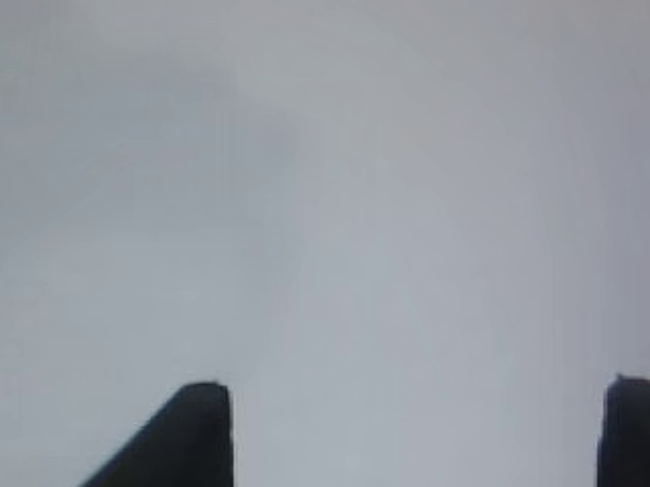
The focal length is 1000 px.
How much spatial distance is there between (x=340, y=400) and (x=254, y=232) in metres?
0.072

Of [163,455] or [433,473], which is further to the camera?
[433,473]

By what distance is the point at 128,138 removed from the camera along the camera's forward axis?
15.85 inches

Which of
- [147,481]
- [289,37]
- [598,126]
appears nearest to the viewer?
[147,481]

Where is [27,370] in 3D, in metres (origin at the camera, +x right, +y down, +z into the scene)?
(-0.117, 0.050, 0.411)

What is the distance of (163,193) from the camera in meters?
0.398

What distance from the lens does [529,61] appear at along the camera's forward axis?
1.183ft

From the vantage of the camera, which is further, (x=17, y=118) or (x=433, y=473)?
(x=17, y=118)

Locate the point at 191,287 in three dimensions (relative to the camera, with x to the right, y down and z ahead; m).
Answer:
(-0.051, 0.017, 0.394)

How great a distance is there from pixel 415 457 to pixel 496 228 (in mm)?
89

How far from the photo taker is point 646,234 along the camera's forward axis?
348 mm

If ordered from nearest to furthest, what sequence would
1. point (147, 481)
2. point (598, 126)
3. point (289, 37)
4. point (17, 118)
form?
point (147, 481) → point (598, 126) → point (289, 37) → point (17, 118)

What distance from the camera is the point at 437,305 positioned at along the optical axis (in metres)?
0.369

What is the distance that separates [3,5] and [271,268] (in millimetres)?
158

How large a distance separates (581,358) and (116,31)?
22.2 cm

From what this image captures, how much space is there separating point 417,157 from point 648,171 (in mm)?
84

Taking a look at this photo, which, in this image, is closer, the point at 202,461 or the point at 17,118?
the point at 202,461

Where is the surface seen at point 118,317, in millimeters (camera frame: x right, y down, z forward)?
(-80, 29, 402)

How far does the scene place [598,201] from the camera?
1.158 ft

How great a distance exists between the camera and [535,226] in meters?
0.359

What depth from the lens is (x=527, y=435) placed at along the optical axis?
35.9 centimetres

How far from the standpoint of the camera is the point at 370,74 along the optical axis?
377 millimetres

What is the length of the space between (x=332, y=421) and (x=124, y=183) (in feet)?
0.408
